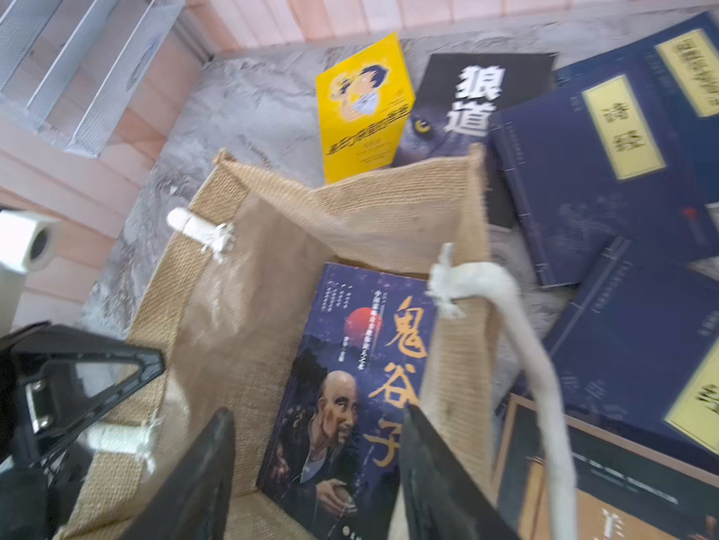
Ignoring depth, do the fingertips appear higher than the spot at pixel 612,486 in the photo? Yes.
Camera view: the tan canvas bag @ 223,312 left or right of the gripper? The tan canvas bag @ 223,312? left.
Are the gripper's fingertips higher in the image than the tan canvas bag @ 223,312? No.
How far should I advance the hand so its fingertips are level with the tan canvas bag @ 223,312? 0.146 metres or so.
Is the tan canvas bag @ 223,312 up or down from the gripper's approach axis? Move down.
